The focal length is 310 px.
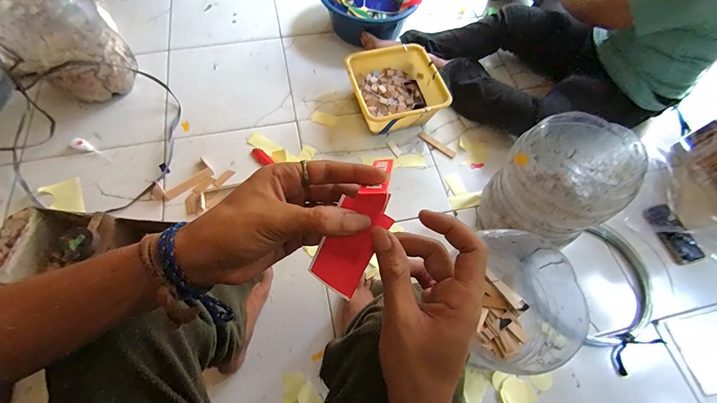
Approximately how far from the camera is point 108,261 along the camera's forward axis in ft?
0.730

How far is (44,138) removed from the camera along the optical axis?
906 mm

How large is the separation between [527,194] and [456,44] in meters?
0.677

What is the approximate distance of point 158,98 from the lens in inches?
39.70

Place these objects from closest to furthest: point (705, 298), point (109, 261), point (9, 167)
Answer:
point (109, 261), point (705, 298), point (9, 167)

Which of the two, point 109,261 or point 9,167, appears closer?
point 109,261

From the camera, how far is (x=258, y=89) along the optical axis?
1.027m

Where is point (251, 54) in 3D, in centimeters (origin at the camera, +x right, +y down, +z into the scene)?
(-37.7, -51.9, 109.7)

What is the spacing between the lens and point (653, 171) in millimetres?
941

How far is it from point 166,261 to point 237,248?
5.1 centimetres

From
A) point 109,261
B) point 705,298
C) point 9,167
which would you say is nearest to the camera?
point 109,261

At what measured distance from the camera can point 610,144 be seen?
66.9cm

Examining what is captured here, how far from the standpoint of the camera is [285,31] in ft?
3.765

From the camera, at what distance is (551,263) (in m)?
0.595

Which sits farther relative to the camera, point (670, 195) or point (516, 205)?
point (670, 195)

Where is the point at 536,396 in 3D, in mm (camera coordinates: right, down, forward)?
(397, 435, 694)

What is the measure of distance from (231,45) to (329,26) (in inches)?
14.37

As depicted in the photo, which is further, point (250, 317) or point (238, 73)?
point (238, 73)

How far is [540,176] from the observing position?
1.985ft

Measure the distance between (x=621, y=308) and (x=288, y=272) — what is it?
126.5 cm

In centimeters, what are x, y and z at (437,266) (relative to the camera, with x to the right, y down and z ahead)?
(6.1, 5.0, 24.0)

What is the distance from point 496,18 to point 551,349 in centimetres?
96.0

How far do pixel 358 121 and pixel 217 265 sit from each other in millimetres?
851
